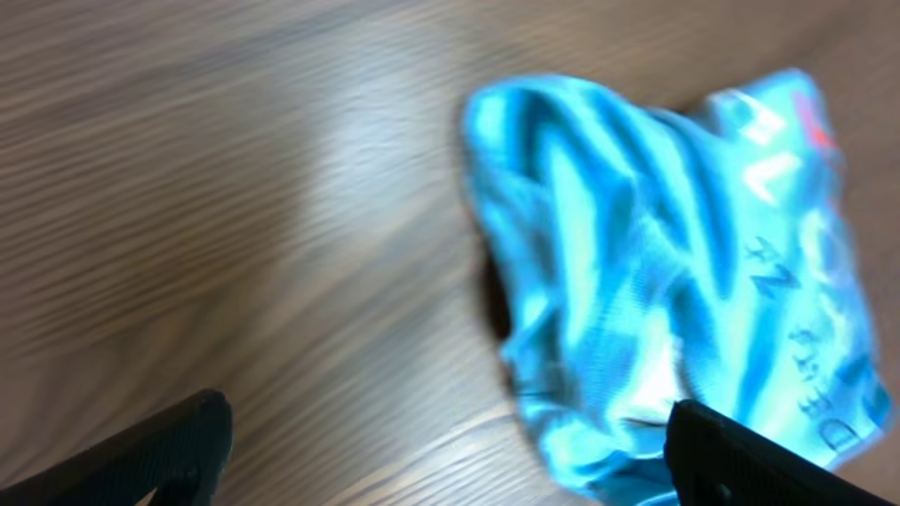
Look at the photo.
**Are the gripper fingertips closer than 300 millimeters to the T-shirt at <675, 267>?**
Yes

